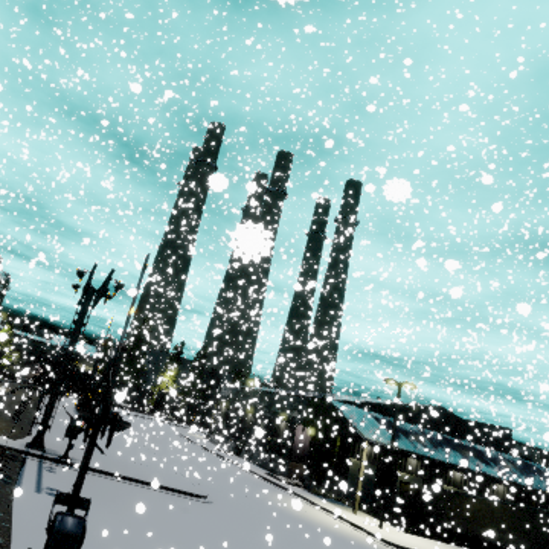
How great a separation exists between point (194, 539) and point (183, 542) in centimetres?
96

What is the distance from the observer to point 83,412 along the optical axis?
9537mm

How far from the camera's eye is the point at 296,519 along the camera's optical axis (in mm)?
30489

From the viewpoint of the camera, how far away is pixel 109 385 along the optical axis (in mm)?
9738

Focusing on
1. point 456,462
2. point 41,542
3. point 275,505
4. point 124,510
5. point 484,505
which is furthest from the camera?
point 456,462

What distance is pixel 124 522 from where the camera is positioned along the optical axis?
17.8 m

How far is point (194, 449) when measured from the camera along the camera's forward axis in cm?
5472

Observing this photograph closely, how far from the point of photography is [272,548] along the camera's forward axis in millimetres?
21412

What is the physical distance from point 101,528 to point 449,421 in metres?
42.1

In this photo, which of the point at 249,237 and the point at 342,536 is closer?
the point at 249,237

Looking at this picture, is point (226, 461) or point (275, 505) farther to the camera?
point (226, 461)

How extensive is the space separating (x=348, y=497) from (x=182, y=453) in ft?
49.8

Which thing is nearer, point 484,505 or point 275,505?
point 275,505

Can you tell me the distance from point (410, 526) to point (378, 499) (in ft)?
10.0

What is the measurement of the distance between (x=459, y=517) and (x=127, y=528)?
3201cm

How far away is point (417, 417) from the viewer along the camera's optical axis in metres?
50.2

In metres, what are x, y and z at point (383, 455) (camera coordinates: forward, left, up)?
(47.88, -9.20, -16.20)

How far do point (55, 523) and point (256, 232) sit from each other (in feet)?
31.7

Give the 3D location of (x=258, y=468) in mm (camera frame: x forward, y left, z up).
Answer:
(51598, 2239, -19627)

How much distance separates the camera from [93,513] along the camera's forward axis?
57.7ft

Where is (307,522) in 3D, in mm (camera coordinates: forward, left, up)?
(30642, -1520, -14505)

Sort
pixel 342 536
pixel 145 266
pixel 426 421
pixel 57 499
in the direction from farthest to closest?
pixel 426 421, pixel 342 536, pixel 145 266, pixel 57 499

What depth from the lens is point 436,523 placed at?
43026mm
